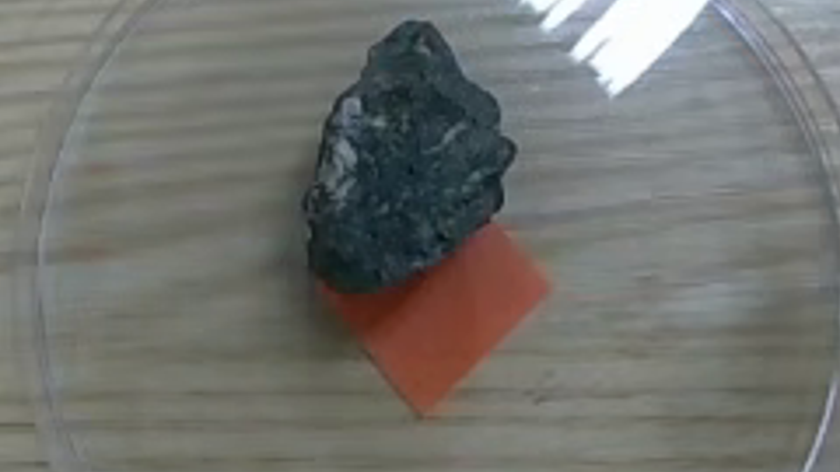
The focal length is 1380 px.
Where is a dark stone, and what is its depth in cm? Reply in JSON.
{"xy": [411, 155], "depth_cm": 14.8}
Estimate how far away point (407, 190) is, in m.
0.15
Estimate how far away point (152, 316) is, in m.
0.16
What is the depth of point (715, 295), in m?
0.16
